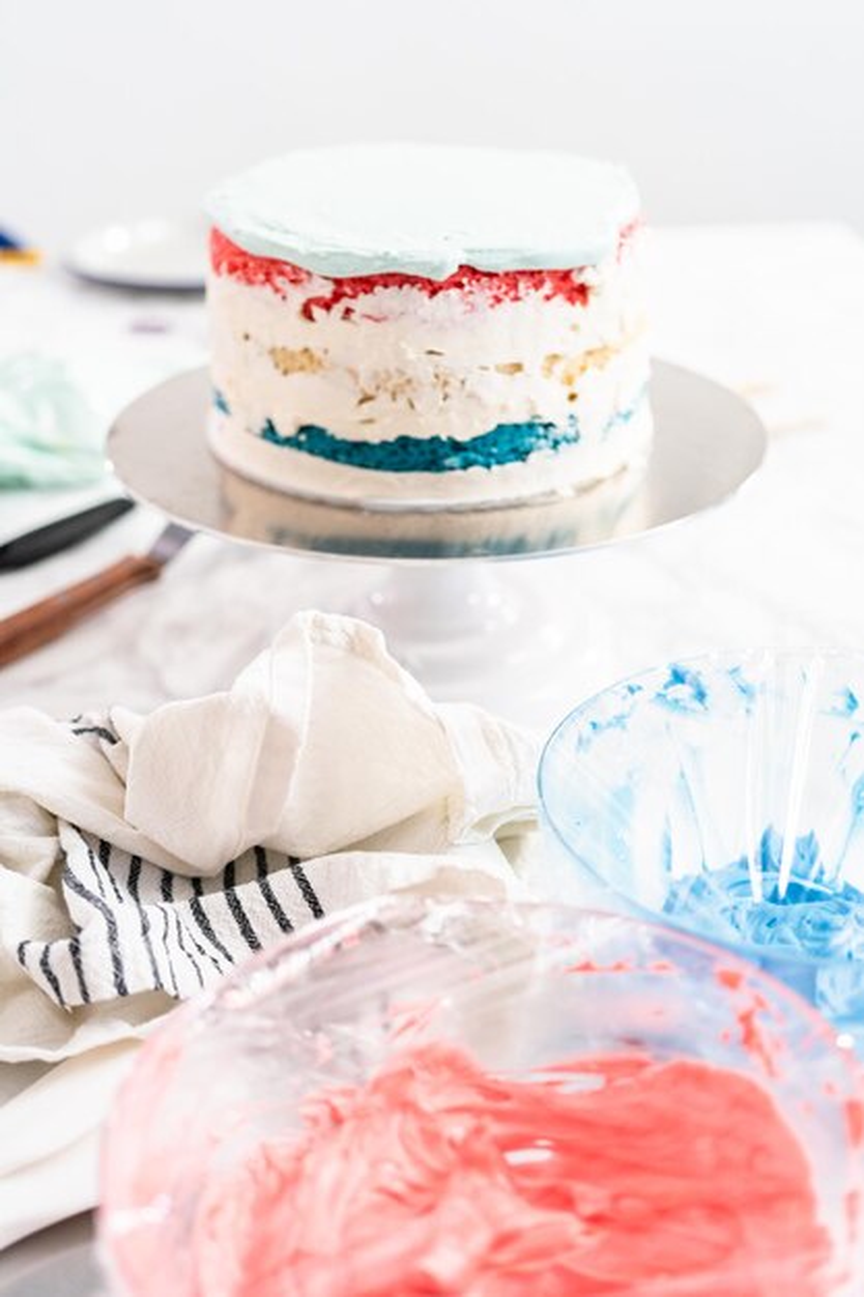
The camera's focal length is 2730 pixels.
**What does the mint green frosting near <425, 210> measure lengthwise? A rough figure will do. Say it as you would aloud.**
One hundred eighty-nine millimetres.

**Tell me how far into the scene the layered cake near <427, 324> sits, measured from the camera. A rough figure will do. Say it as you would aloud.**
One thousand one hundred fifty-four millimetres.

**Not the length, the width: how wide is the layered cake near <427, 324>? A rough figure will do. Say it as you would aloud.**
One hundred eighty-seven millimetres.

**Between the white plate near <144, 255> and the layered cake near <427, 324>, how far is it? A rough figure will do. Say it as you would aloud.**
Seven hundred five millimetres.

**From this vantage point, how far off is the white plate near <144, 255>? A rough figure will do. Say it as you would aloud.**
One thousand eight hundred twenty-one millimetres.

